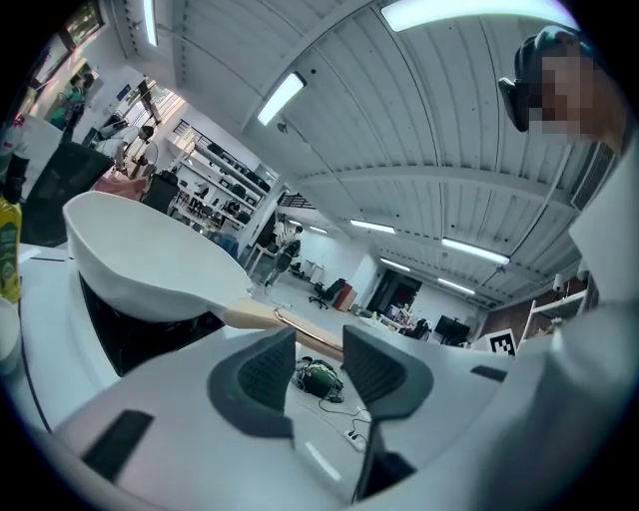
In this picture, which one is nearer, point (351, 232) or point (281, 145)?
point (281, 145)

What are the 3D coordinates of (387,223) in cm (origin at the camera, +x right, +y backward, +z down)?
(175.1, -360.5, -80.4)

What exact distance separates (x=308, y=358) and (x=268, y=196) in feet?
10.710

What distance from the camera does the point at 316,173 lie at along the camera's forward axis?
10.561ft

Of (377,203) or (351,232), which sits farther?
(351,232)

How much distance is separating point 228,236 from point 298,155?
218.9 cm

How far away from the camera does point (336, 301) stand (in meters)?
4.629

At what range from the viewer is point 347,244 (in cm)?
475.6

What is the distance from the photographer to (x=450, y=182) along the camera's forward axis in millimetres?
1365

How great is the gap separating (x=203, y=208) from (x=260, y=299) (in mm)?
2169

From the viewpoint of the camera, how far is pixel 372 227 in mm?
3276

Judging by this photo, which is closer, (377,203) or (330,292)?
(377,203)

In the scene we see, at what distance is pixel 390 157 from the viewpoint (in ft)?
5.996

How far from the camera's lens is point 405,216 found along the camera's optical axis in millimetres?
2915

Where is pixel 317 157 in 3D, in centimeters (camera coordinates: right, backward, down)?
(-4.1, -248.7, -179.3)

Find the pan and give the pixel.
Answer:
(139, 260)

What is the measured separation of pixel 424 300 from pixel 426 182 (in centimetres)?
400.4

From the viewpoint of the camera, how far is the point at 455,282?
3.503m
